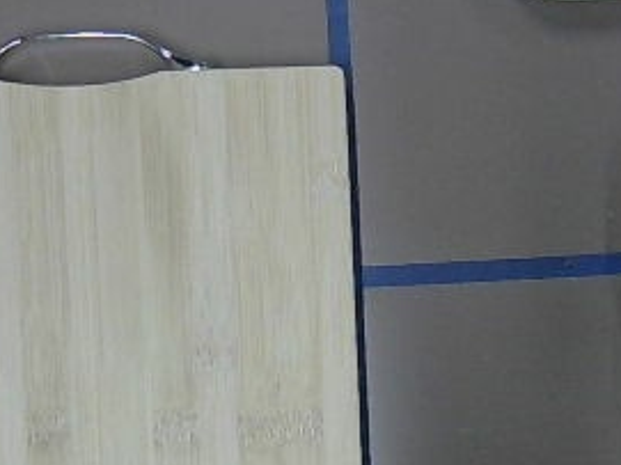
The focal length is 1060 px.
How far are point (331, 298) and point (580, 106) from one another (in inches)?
5.72

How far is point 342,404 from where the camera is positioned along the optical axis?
485 mm

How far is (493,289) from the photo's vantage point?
49.0 centimetres

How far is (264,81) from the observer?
494 mm

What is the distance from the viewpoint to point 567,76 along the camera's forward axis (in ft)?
1.614

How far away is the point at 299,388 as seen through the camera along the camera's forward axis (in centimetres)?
48.6

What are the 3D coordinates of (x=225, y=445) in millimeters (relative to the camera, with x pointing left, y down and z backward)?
(39, 98, -487)

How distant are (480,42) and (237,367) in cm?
18.6

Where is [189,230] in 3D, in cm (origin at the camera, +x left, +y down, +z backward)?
(5.5, 0.0, -49.2)

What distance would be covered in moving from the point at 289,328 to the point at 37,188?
0.129 meters

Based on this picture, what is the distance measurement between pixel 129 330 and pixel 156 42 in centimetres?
13.2

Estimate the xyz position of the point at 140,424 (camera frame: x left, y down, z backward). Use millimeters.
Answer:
(78, 89, -490)

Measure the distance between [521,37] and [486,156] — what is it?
56 millimetres

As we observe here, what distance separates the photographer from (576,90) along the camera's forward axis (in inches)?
19.35

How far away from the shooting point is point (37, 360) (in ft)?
1.621

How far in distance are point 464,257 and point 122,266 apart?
0.512 ft

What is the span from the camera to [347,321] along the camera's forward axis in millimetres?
486

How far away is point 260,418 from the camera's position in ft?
1.596
